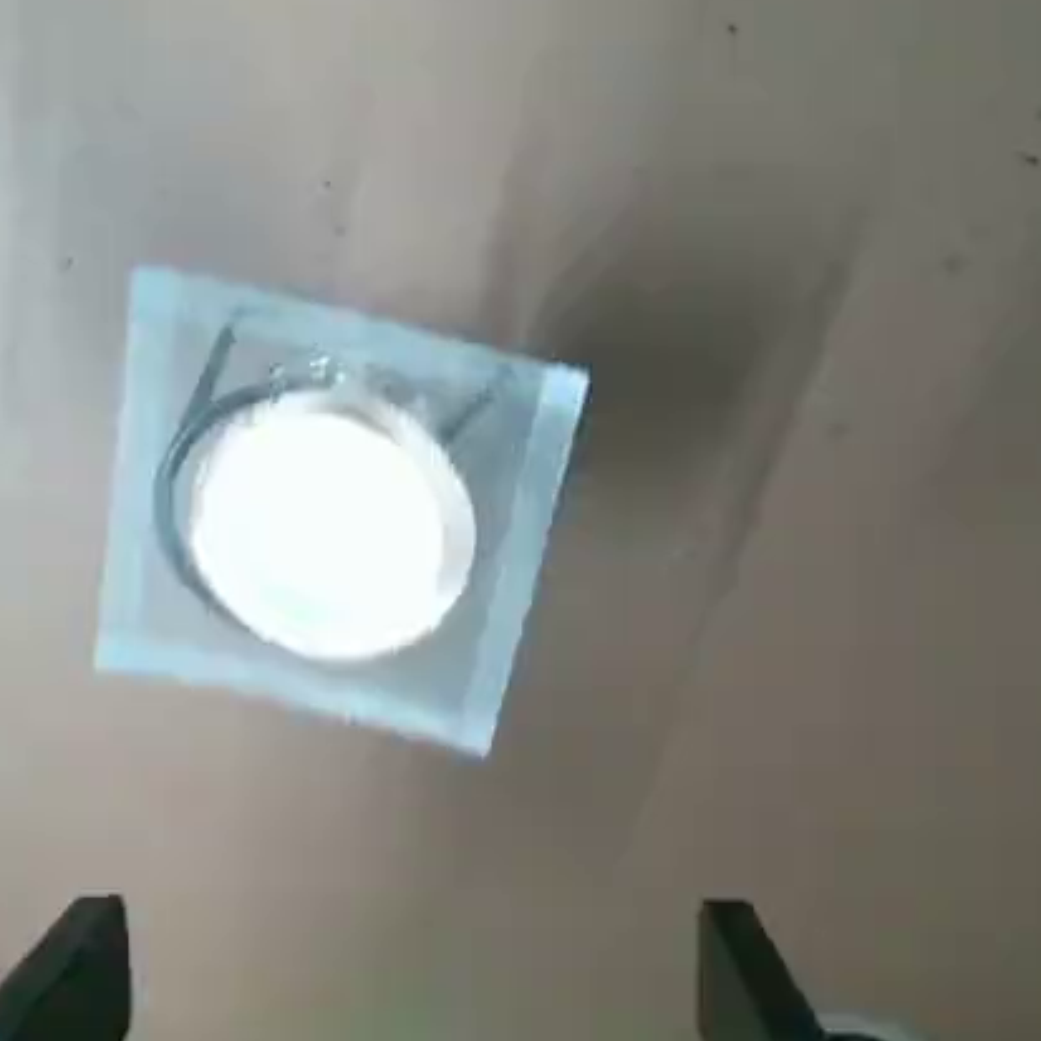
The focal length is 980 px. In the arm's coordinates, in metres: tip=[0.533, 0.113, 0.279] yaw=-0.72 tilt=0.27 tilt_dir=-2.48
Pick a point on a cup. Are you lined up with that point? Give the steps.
Cup: pixel (323, 520)
Spot straight below the gripper: (471, 570)
Gap right in the picture ≈ -0.044 m
Gap up in the picture ≈ 0.015 m
Picture right, in the arm's axes = (cos(yaw), sin(yaw)) = (cos(-0.72), sin(-0.72)) = (0.752, -0.659)
Picture up, in the arm's axes = (-sin(yaw), cos(yaw)) = (0.659, 0.752)
Move = gap right * picture right + gap up * picture up = -0.044 * (0.752, -0.659) + 0.015 * (0.659, 0.752) = (-0.023, 0.040) m
New position = tip + move = (0.533, 0.113) + (-0.023, 0.040) = (0.510, 0.153) m
Distance to move = sqrt((-0.023)^2 + 0.040^2) = 0.046 m
Lined up (within 0.02 m)? 0.046 >= 0.02, so no
